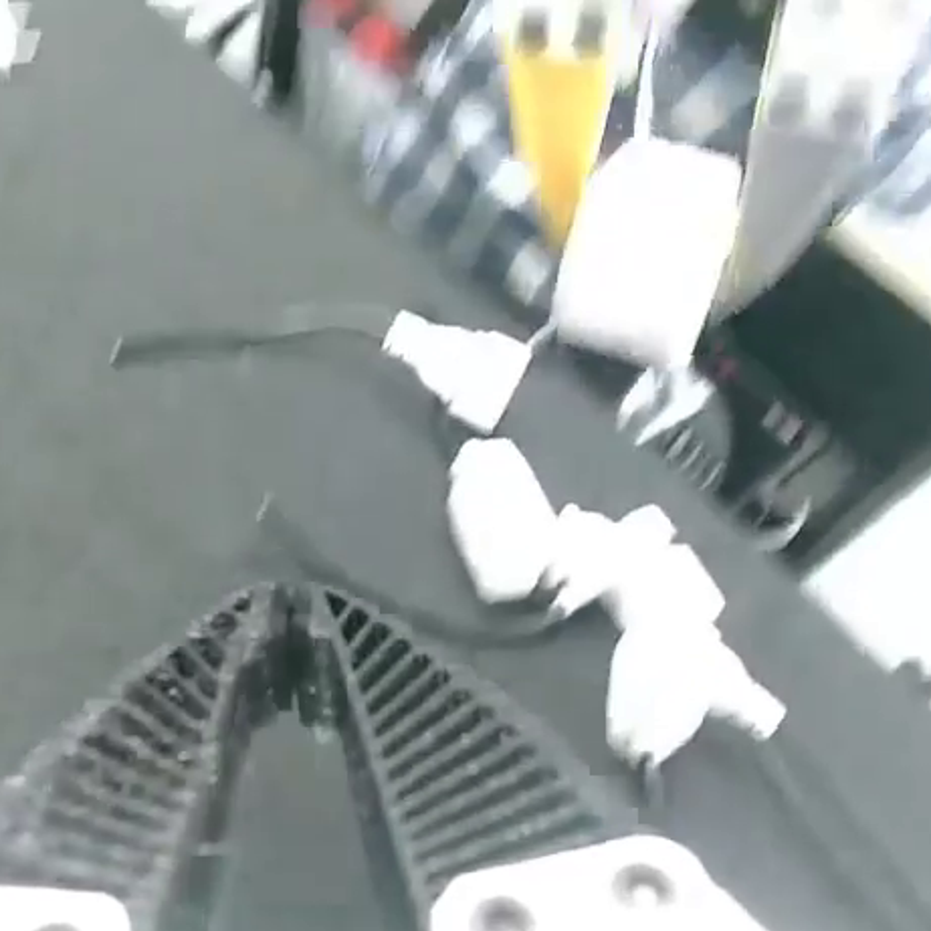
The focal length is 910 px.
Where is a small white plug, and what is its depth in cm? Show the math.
Position in the image: (471, 368)
Opposite edges: (388, 330), (512, 393)
Apparent size = √((512 - 388)² + (393 - 330)²) = 139 px
Real size ≈ 6.2 cm
Distance from the camera = focal length × real size / apparent size = 910 × 6.2 / 139 = 40.6 cm
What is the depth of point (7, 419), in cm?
27.0
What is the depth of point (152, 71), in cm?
47.2
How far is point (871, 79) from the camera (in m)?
0.16
